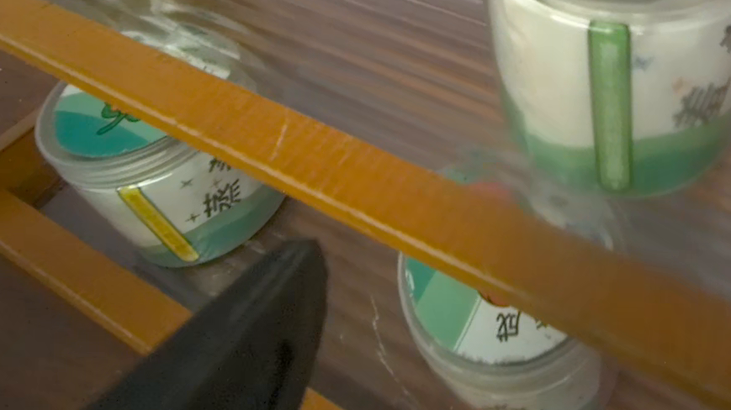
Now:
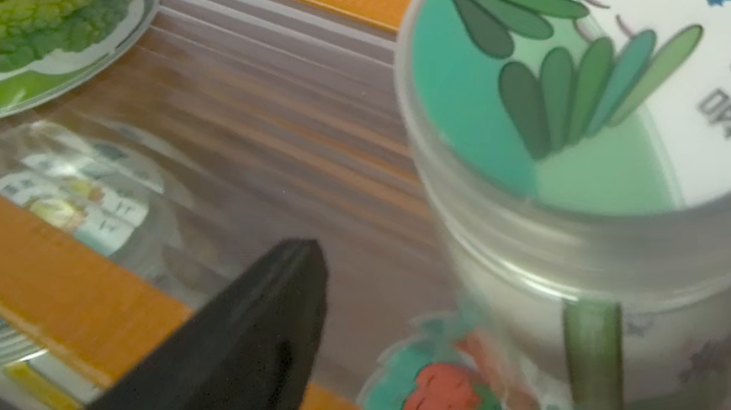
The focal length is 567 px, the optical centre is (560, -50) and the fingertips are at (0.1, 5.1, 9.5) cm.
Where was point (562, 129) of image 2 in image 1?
out of view
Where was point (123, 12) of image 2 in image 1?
out of view
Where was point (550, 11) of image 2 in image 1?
out of view
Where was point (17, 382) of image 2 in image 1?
[130, 207]
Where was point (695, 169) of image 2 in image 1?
out of view
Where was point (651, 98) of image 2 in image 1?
out of view
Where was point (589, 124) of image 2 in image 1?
out of view
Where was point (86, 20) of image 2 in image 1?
out of view
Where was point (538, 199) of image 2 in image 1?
out of view
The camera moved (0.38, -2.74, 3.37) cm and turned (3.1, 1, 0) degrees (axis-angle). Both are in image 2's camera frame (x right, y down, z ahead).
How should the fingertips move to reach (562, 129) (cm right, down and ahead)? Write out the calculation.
In image 1: out of view, so can't triangulate
Estimated depth ≈ 8.7 cm
Right of the camera = (x − centre x) × depth ÷ focal length = (562 − 560) × 8.7 ÷ 567 = 0.0 cm
Down from the camera = (y − centre y) × depth ÷ focal length = (129 − (-50)) × 8.7 ÷ 567 = 2.7 cm
From the fingertips = (right, down, depth) − fingertips = (0.0, 2.7, 8.7) − (0.1, 5.1, 9.5) = (-0.1, -2.4, -0.8) cm
Would the fingertips close on that exact spot? no
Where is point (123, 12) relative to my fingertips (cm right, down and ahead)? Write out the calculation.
In image 1: out of view, so can't triangulate
Estimated depth ≈ 21.0 cm
Right of the camera ≈ -16.3 cm
Down from the camera ≈ 2.1 cm
From the fingertips = (right, down, depth) − fingertips = (-16.3, 2.1, 21.0) − (0.1, 5.1, 9.5) = (-16.4, -3.0, 11.5) cm
Would the fingertips close on that exact spot? no
